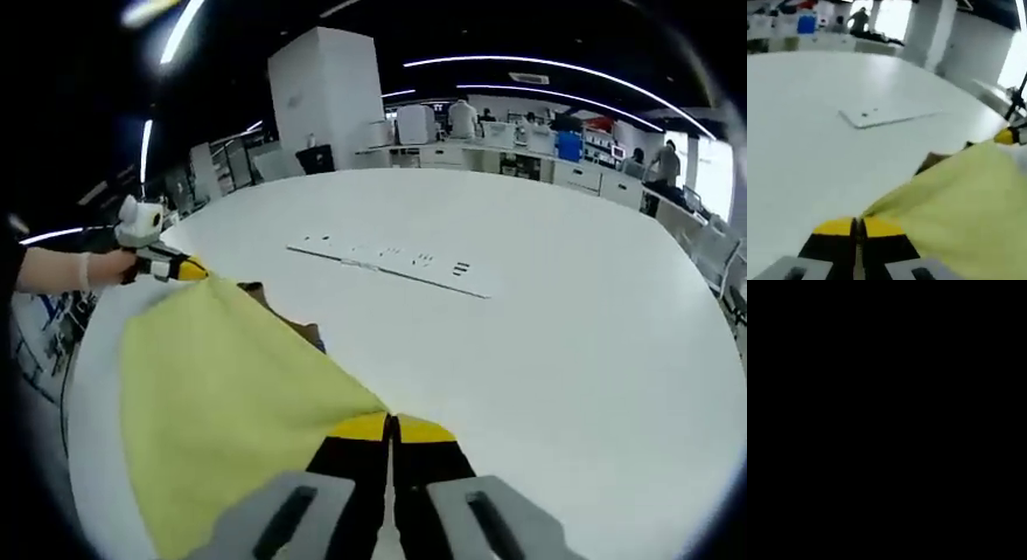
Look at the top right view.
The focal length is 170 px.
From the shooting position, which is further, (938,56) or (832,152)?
(938,56)

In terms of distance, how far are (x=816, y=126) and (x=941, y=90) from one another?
0.533 metres

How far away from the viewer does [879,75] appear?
51.5 cm

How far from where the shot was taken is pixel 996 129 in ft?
1.570

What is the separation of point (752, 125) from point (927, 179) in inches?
9.14

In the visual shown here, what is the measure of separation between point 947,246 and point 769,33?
87.02 inches

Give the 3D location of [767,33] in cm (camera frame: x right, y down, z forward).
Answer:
(-126.3, -124.9, 126.8)

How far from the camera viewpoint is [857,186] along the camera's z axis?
15.9 centimetres

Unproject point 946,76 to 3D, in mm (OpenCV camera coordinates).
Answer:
(1650, -1683, 4130)

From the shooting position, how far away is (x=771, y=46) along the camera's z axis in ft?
9.772

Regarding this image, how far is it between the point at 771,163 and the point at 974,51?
195.39 inches

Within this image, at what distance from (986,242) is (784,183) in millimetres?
211

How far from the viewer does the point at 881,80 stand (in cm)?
47.4

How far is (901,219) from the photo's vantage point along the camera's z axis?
0.415 feet

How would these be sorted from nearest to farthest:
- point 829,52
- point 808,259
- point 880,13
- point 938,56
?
point 808,259
point 829,52
point 938,56
point 880,13

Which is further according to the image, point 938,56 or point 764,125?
point 938,56

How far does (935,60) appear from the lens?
3936mm

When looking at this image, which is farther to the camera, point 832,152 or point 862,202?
point 832,152

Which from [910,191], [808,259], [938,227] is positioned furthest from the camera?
[910,191]

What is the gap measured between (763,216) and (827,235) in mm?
71

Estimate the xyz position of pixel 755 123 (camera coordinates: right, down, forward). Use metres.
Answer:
(-0.178, -0.026, 0.181)

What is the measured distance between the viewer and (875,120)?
10.53 inches

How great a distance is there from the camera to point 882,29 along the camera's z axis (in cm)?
460.4
